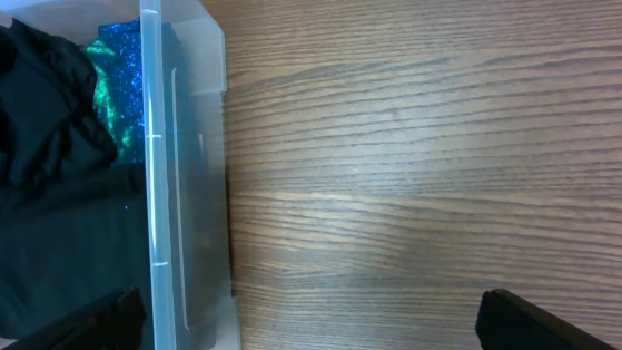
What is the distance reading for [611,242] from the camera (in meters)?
0.284

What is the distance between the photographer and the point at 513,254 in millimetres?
300

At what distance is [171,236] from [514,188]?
27.1 centimetres

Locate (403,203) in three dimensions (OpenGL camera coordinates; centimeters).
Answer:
(8.2, -2.5, -32.2)

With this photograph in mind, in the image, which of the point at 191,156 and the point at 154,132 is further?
the point at 191,156

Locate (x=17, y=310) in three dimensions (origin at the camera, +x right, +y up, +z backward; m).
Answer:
(-0.246, -0.113, -0.300)

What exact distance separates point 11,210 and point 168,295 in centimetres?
20.2

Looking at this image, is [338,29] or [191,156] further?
[338,29]

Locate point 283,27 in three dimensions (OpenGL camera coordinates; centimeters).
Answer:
(-2.7, 14.4, -35.2)

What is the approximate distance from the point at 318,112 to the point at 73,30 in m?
0.239

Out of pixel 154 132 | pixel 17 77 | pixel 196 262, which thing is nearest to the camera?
pixel 154 132

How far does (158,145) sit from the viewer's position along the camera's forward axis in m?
0.230

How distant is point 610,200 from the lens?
0.284 m

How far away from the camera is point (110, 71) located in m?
0.318

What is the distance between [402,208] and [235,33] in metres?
0.238

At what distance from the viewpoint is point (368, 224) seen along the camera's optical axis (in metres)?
0.329

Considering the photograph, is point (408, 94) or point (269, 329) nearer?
point (408, 94)

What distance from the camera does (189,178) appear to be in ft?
0.894

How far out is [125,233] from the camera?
280 mm

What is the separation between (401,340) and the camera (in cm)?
32.0

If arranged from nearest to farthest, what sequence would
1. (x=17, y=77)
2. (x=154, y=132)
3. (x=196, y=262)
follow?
(x=154, y=132), (x=196, y=262), (x=17, y=77)

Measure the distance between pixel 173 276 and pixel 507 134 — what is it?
0.929ft

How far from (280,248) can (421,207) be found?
13.6cm
